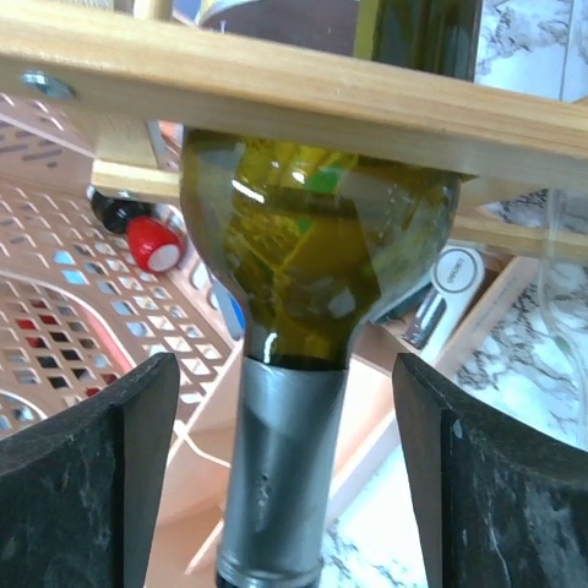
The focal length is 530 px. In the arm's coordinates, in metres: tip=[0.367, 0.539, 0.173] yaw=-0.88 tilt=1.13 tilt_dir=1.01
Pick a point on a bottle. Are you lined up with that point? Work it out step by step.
Bottle: at (320, 223)
Going straight down, the gripper lands at: (287, 364)
Offset right in the image: about 0.027 m
Offset up in the image: about 0.030 m
Image right, in the arm's axes = (cos(yaw), sin(yaw)) = (cos(-0.88), sin(-0.88)) = (0.637, -0.771)
Image up, in the arm's axes = (-sin(yaw), cos(yaw)) = (0.771, 0.637)
Move = offset right * image right + offset up * image up = 0.027 * (0.637, -0.771) + 0.030 * (0.771, 0.637) = (0.040, -0.002) m
Target = tip + move = (0.367, 0.539) + (0.040, -0.002) = (0.407, 0.537) m
Length of the move = sqrt(0.040^2 + (-0.002)^2) = 0.040 m
Lined up (within 0.02 m)? 0.040 >= 0.02, so no
